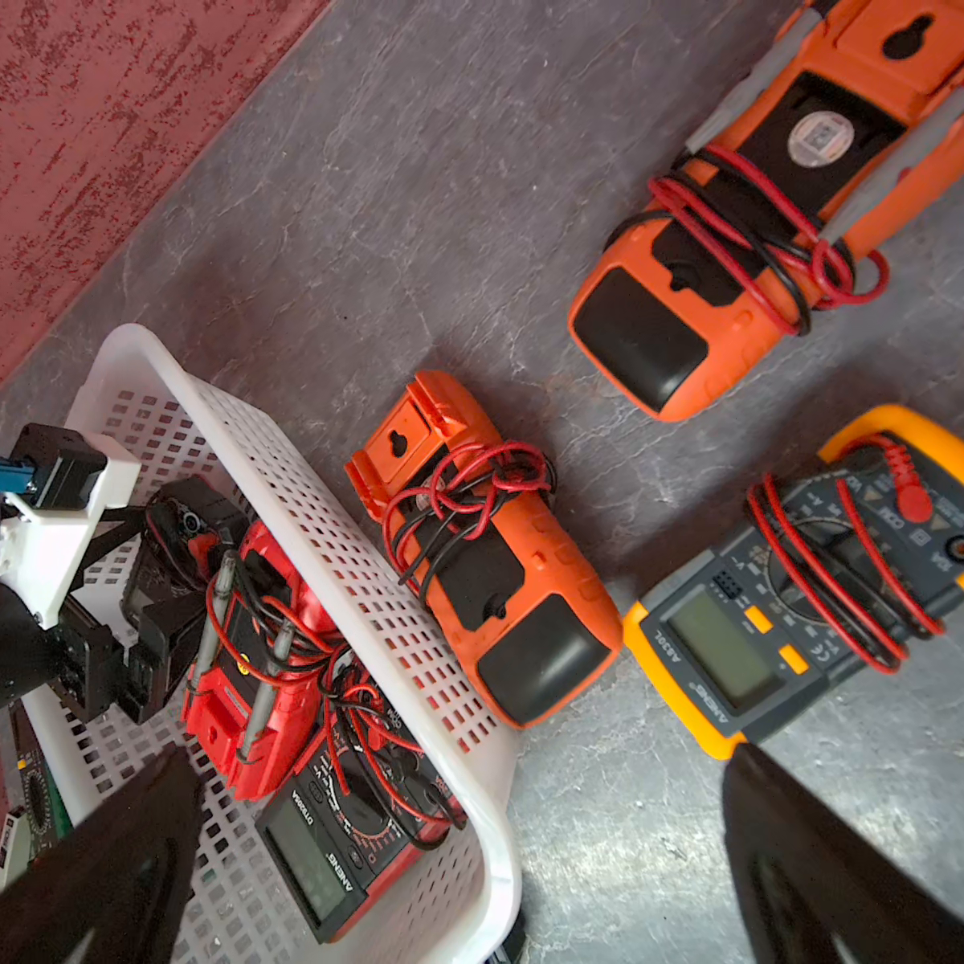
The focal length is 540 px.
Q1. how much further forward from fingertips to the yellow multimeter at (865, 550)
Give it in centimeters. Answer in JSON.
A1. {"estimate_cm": 9.9}

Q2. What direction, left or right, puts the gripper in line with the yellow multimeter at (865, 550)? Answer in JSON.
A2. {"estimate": "right"}

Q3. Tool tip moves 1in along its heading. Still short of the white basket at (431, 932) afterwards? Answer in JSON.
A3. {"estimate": true}

